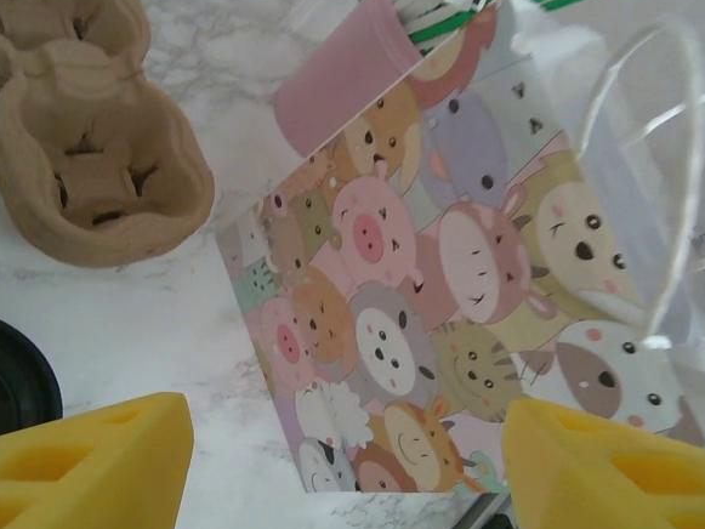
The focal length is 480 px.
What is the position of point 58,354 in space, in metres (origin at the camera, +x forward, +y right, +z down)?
(0.275, -0.174, 0.054)

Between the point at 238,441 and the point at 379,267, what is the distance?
0.17 m

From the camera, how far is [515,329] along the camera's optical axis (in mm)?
204

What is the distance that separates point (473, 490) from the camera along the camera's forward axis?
0.25 meters

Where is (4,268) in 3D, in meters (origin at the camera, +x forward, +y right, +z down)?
(0.271, -0.204, 0.002)

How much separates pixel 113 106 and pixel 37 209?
0.09 m

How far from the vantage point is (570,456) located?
0.07 meters

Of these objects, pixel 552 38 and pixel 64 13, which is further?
pixel 64 13

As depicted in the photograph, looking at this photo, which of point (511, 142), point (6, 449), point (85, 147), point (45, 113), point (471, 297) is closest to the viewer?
point (6, 449)

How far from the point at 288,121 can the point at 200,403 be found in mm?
270

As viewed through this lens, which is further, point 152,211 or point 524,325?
point 152,211

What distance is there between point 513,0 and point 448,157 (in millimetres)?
64

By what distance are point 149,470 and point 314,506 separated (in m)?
0.31

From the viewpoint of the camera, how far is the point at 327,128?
17.24 inches

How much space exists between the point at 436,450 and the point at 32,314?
24.5 cm

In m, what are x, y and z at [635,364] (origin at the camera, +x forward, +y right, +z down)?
(0.174, 0.104, 0.037)

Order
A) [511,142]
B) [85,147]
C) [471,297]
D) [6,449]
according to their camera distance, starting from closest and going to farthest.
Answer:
1. [6,449]
2. [511,142]
3. [471,297]
4. [85,147]

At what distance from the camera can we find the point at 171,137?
0.29 m

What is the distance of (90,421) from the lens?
0.08 metres

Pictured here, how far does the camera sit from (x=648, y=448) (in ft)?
0.23

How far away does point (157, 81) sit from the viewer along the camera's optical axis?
38.6 cm

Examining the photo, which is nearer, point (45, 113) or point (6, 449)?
point (6, 449)

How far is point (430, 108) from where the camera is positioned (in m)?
0.21
